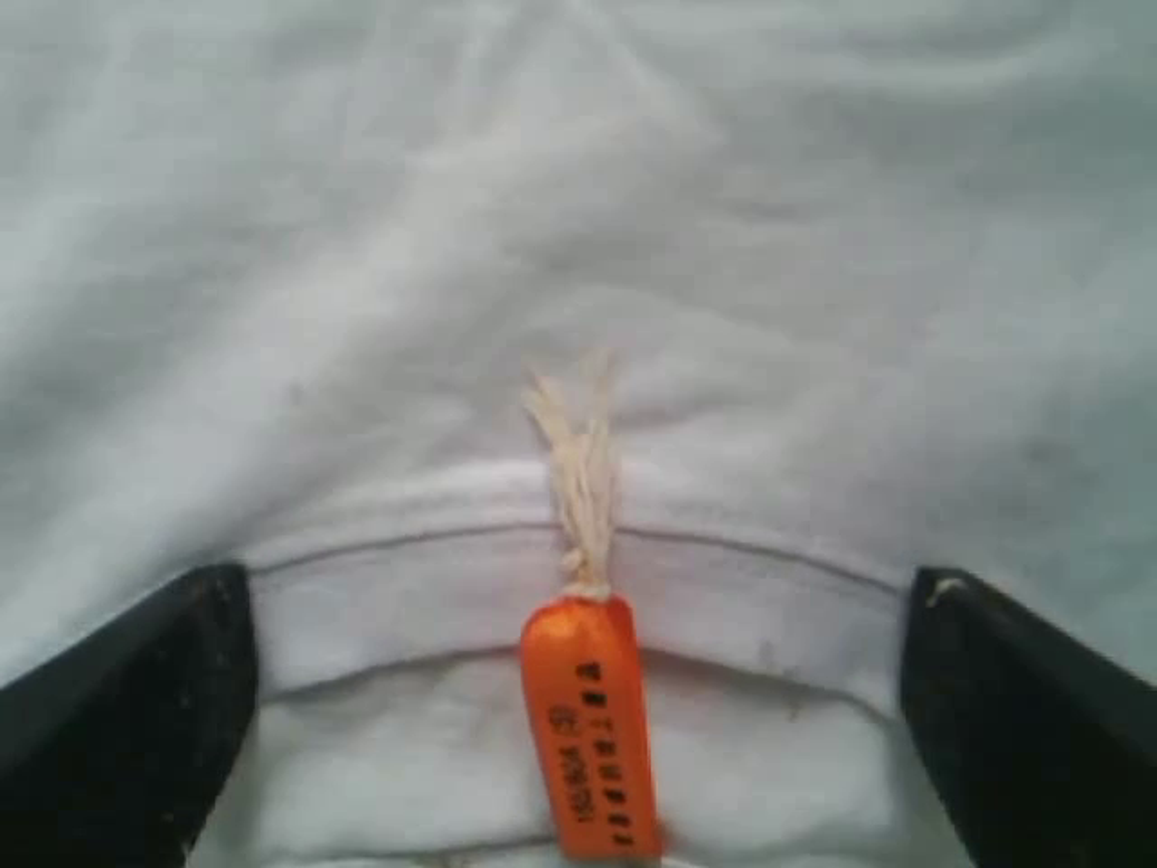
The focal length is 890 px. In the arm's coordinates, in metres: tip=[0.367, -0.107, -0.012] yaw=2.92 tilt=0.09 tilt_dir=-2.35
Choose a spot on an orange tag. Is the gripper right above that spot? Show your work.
Orange tag: at (590, 769)
Going straight down, the gripper lands at: (587, 631)
Offset right in the image: about 0.000 m
Offset up in the image: about -0.013 m
Image right, in the arm's axes = (cos(yaw), sin(yaw)) = (cos(2.92), sin(2.92)) = (-0.976, 0.220)
Image up, in the arm's axes = (-sin(yaw), cos(yaw)) = (-0.220, -0.976)
Move = offset right * image right + offset up * image up = 0.000 * (-0.976, 0.220) + (-0.013) * (-0.220, -0.976) = (0.003, 0.013) m
Target = tip + move = (0.367, -0.107) + (0.003, 0.013) = (0.370, -0.094) m
Distance to move = sqrt(0.003^2 + 0.013^2) = 0.013 m
Lined up (within 0.02 m)? 0.013 < 0.02, so yes
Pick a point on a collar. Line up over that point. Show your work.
Collar: at (760, 597)
Going straight down, the gripper lands at: (587, 631)
Offset right in the image: about 0.024 m
Offset up in the image: about 0.003 m
Image right, in the arm's axes = (cos(yaw), sin(yaw)) = (cos(2.92), sin(2.92)) = (-0.976, 0.220)
Image up, in the arm's axes = (-sin(yaw), cos(yaw)) = (-0.220, -0.976)
Move = offset right * image right + offset up * image up = 0.024 * (-0.976, 0.220) + 0.003 * (-0.220, -0.976) = (-0.024, 0.002) m
Target = tip + move = (0.367, -0.107) + (-0.024, 0.002) = (0.343, -0.105) m
Distance to move = sqrt((-0.024)^2 + 0.002^2) = 0.024 m
Already lined up (within 0.02 m)? 0.024 >= 0.02, so no
